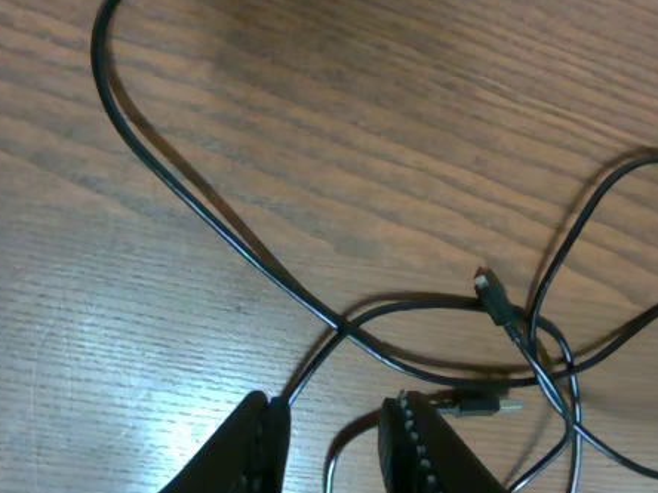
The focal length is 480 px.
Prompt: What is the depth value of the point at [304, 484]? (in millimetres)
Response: 246

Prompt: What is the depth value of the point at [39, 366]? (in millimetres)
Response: 209

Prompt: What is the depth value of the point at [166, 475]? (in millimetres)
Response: 229

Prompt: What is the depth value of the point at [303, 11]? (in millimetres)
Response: 206

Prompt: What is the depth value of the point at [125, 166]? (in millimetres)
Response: 202

